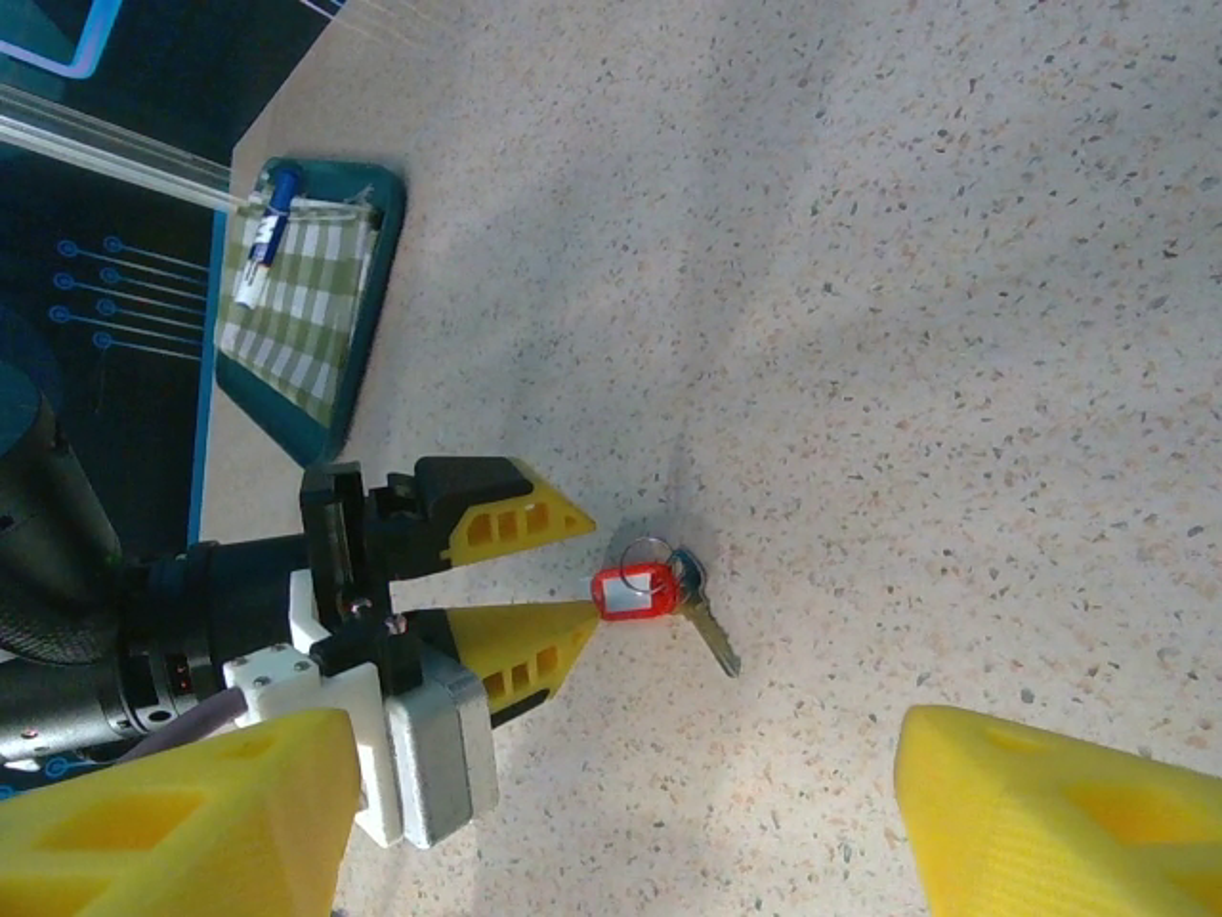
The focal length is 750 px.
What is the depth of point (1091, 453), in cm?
19.8
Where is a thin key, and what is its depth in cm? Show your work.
Position in the image: (690, 572)
Endpoints: (674, 550), (720, 665)
Size in pixels = √((720 - 674)² + (665 - 550)²) = 124 px
Real size ≈ 4.8 cm
Distance from the camera = focal length × real size / size in pixels = 750 × 4.8 / 124 = 29.0 cm
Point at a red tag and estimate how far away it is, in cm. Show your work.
Position in the image: (652, 591)
Endpoints: (631, 567), (639, 618)
Size in pixels = √((639 - 631)² + (618 - 567)²) = 52 px
Real size ≈ 2.0 cm
Distance from the camera = focal length × real size / size in pixels = 750 × 2.0 / 52 = 28.8 cm
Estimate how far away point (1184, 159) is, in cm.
19.1
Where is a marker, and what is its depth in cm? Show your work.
Position in the image: (270, 234)
Endpoints: (245, 306), (289, 168)
Size in pixels = √((289 - 245)² + (306 - 168)²) = 145 px
Real size ≈ 13.2 cm
Distance from the camera = focal length × real size / size in pixels = 750 × 13.2 / 145 = 68.3 cm
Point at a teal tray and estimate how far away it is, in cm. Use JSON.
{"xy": [302, 438], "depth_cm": 55.3}
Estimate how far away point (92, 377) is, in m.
0.779
